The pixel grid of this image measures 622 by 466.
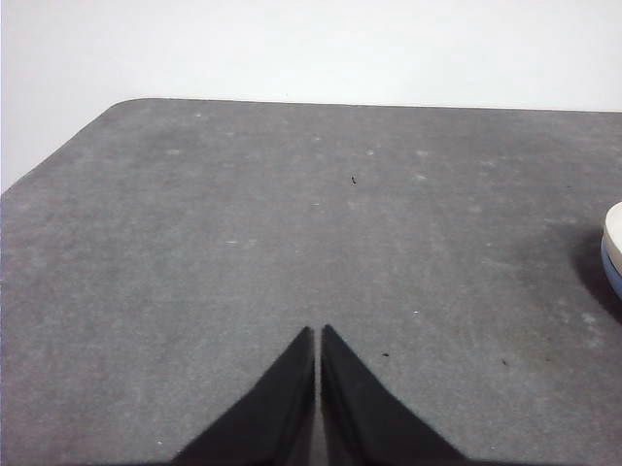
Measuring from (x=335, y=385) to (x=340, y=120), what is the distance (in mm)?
576

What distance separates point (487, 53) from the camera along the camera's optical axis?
0.657 meters

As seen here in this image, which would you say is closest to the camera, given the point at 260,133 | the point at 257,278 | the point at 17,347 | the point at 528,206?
the point at 17,347

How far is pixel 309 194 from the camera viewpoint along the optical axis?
443 millimetres

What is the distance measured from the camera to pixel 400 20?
629 millimetres

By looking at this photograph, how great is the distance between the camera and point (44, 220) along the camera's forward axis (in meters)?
0.383

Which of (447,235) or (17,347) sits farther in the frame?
(447,235)

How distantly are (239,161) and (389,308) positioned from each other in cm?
27.3

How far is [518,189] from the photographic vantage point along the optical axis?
470mm

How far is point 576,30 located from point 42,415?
76.8cm

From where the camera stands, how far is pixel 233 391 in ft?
0.808

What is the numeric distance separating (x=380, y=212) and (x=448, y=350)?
0.172 m

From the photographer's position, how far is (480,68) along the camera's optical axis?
0.669 metres

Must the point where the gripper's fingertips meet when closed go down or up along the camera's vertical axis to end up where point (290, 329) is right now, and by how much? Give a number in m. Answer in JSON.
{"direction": "down", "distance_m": 0.033}

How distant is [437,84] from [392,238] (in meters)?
0.397

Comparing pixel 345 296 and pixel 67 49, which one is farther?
pixel 67 49

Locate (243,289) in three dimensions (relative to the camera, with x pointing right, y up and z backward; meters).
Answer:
(-0.054, -0.041, -0.318)

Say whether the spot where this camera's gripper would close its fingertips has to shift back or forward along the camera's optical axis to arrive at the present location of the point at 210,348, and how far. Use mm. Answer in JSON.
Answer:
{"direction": "forward", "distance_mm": 148}

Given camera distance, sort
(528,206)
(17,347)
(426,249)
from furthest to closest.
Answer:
(528,206) > (426,249) > (17,347)

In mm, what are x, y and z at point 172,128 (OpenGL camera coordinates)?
(-191, 138, -581)

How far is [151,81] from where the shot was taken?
66.5 centimetres

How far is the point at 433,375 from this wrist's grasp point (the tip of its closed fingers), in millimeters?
163

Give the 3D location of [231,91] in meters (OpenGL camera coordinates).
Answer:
(-0.132, 0.218, -0.678)

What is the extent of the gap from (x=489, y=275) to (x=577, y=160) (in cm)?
29.7

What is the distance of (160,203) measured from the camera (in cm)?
41.5

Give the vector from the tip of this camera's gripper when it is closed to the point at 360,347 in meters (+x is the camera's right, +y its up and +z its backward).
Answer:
(0.025, -0.042, -0.154)

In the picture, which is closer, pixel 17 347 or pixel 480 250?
pixel 17 347
